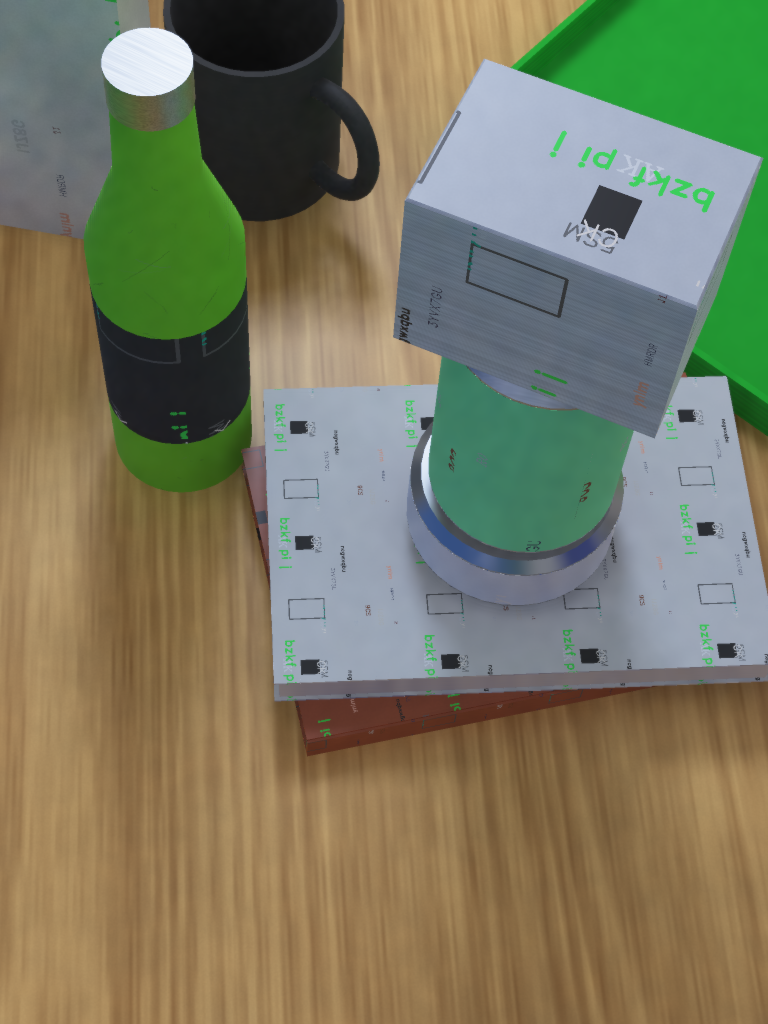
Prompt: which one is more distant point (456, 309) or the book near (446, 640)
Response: book near (446, 640)

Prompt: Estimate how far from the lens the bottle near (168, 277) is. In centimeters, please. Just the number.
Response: 65.2

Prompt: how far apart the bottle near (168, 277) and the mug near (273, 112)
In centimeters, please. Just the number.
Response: 16.7

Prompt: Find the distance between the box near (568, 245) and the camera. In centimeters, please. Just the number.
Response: 53.8

